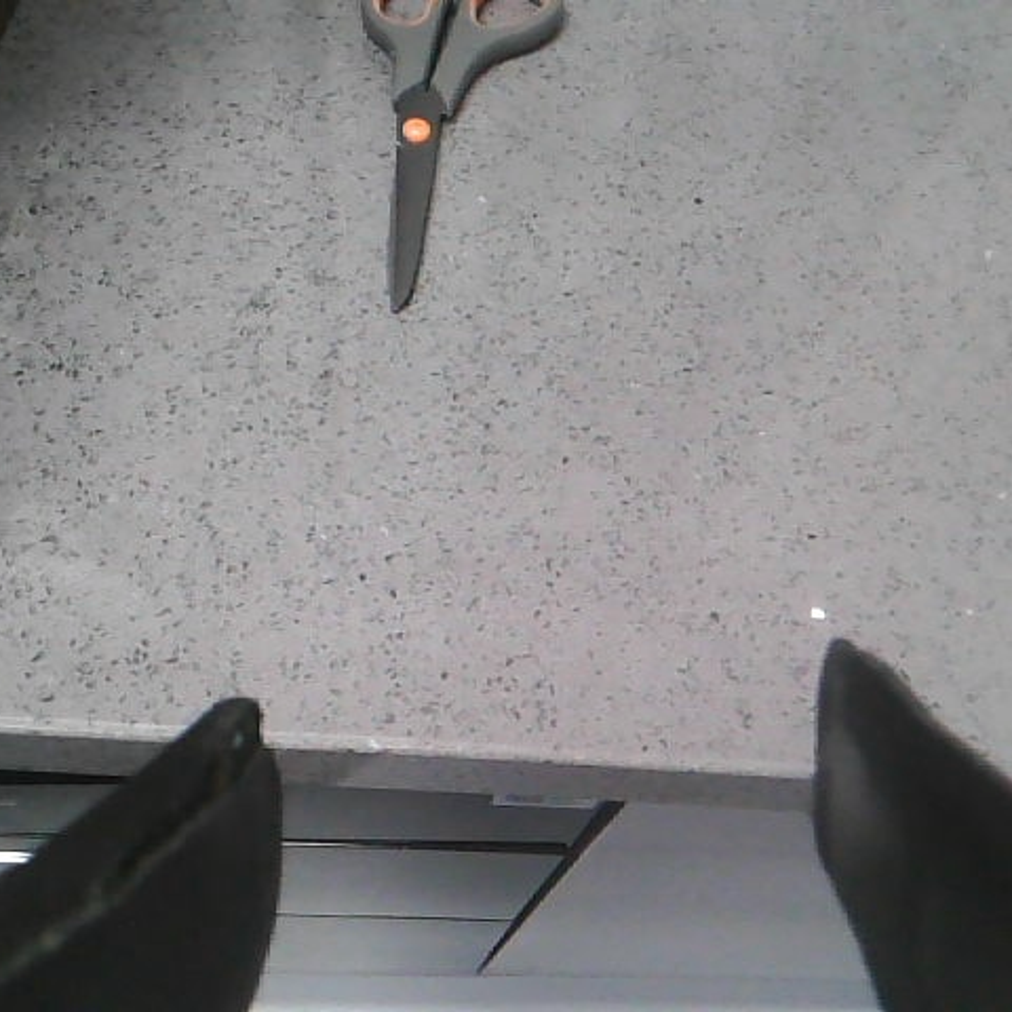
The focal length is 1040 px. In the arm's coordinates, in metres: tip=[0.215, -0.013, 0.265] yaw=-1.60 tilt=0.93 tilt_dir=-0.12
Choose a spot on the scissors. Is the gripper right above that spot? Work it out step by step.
Scissors: pixel (443, 47)
Where the gripper would land: (480, 972)
Gap right in the image ≈ -0.023 m
Gap up in the image ≈ 0.329 m
Image right, in the arm's axes = (cos(yaw), sin(yaw)) = (cos(-1.60), sin(-1.60)) = (-0.029, -1.000)
Image up, in the arm's axes = (-sin(yaw), cos(yaw)) = (1.000, -0.029)
Move = gap right × image right + gap up × image up = -0.023 × (-0.029, -1.000) + 0.329 × (1.000, -0.029) = (0.330, 0.013) m
Goal = tip + move = (0.215, -0.013) + (0.330, 0.013) = (0.545, 0.000) m
Distance to move = √(0.330² + 0.013²) = 0.330 m
Lined up (within 0.02 m)? 0.330 ≥ 0.02, so no
